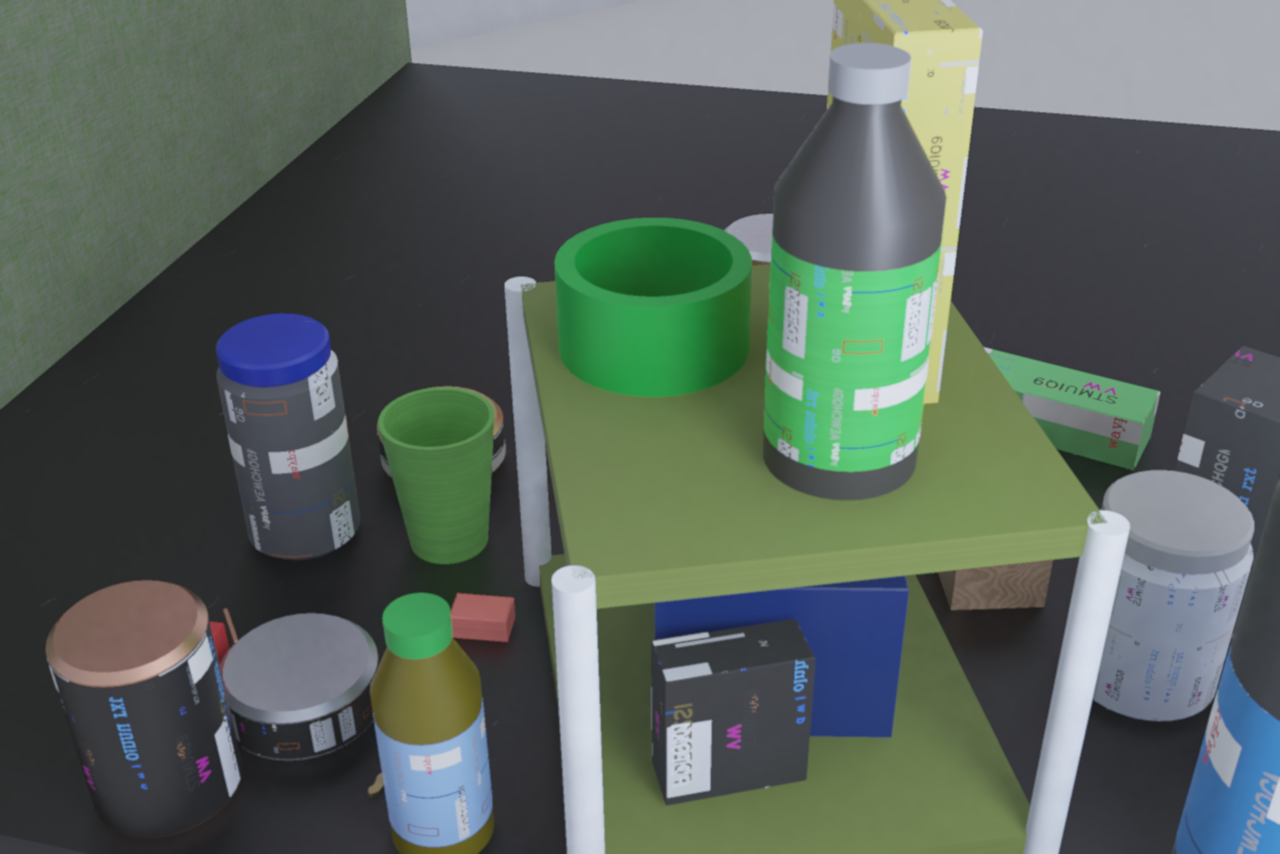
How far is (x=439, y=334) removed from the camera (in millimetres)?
1136

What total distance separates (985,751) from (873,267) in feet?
1.01

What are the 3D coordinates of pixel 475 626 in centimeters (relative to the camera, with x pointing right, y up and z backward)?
(-9.5, -11.5, -82.6)

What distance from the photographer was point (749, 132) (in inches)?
58.50

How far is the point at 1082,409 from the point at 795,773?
382 mm

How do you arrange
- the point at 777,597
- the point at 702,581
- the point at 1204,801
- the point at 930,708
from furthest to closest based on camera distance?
the point at 930,708
the point at 777,597
the point at 1204,801
the point at 702,581

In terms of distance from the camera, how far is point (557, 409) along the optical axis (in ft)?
2.18

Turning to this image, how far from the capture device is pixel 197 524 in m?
0.93

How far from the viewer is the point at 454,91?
62.91 inches

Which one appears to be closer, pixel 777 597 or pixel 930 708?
pixel 777 597

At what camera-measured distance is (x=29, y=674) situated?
81.2 centimetres

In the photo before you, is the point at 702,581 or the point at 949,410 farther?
the point at 949,410

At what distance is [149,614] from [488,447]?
23.9 centimetres

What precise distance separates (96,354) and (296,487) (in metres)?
0.35

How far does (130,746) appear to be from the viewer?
2.206 ft

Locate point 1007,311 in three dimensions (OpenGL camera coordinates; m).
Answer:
(0.297, 0.093, -1.157)

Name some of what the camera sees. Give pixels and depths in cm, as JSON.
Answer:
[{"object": "box", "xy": [731, 710], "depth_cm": 67.8}, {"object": "cup", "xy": [442, 474], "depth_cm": 84.5}]

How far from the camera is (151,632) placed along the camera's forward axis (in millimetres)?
675
